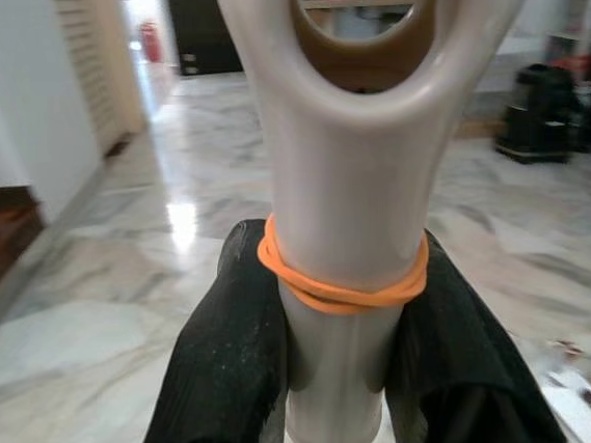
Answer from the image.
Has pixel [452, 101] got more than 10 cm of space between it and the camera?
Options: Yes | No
No
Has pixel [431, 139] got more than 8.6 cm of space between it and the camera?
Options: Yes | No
No
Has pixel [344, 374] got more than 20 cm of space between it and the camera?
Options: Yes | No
No
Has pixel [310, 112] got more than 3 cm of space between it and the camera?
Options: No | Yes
Yes
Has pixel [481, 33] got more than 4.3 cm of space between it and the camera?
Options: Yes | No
Yes
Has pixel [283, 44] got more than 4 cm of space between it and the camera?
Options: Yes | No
Yes
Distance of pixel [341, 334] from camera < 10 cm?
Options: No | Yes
Yes
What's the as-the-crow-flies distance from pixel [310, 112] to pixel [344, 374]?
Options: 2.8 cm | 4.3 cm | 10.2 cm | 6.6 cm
4.3 cm
